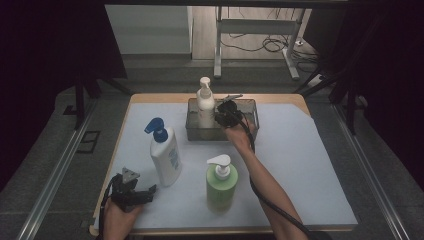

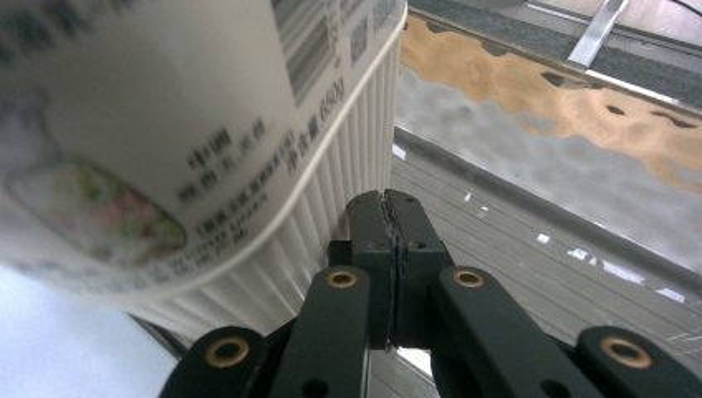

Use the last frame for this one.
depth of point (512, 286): 0.167m.
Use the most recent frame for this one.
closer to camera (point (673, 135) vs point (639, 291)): Point (673, 135).
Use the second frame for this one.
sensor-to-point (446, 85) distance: 0.173m.
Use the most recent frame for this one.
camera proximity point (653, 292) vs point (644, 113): Point (644, 113).
